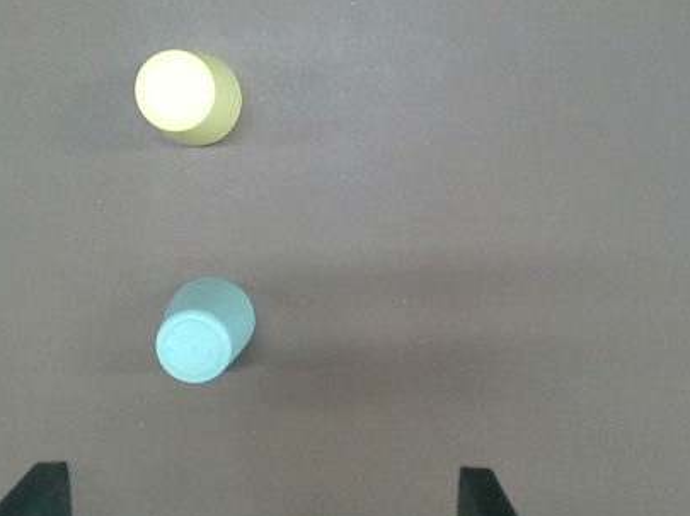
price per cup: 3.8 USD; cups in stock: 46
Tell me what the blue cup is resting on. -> The blue cup is resting on a plain grey surface.
what correction lines the end effector up with the yellow cup at pixel 188,94? horizontal and vertical -> 7 centimeters left, 13 centimeters up
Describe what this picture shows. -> A yellow cup and a blue cup stand upside down on a grey surface, with two dark gripper fingers at the bottom edge of the view.
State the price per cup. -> 3.8 USD
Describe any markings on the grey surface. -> The grey surface is mostly plain, with a few tiny pale specks scattered on it.
how far forward must the claw go to be level with the yellow cup at pixel 188,94 -> around 31 centimeters
